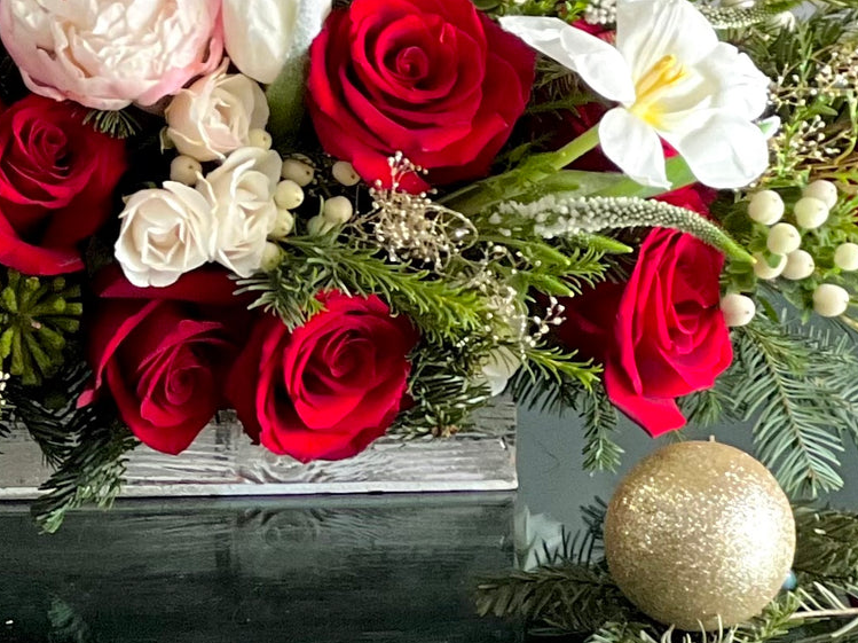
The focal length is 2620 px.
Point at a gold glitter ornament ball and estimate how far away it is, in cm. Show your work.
Position in the image: (699, 535)
Edges: (616, 492), (784, 580)
Span in pixels = √((784 - 616)² + (580 - 492)²) = 190 px
Real span ≈ 6.1 cm
Distance = focal length · real span / span in pixels = 2620 · 6.1 / 190 = 84.1 cm
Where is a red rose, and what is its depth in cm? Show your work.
Position in the image: (656, 323)
Edges: (635, 420), (692, 188)
Span in pixels = √((692 - 635)² + (420 - 188)²) = 239 px
Real span ≈ 8.3 cm
Distance = focal length · real span / span in pixels = 2620 · 8.3 / 239 = 91.0 cm
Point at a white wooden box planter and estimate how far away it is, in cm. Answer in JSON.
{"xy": [147, 469], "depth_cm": 97.9}
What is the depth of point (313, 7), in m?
0.88
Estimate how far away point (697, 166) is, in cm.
84.9
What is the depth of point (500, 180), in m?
0.89
